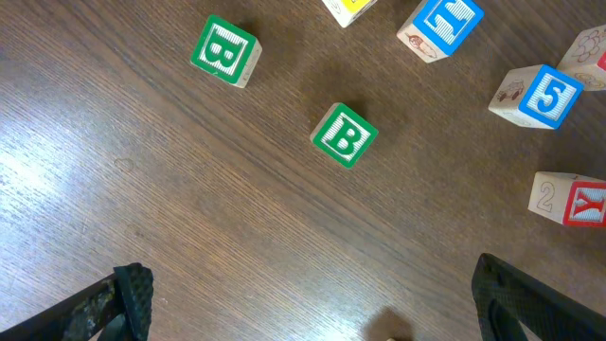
1. Which horizontal direction in the camera image points from the green block at pixel (344, 135) toward the pale block at pixel (569, 194): right or left?
right
2. Suppose a robot must pull the pale block at pixel (569, 194), not push it, so it ends up further off-centre in the image. Which side of the pale block at pixel (569, 194) should the gripper hold, left or right?
right
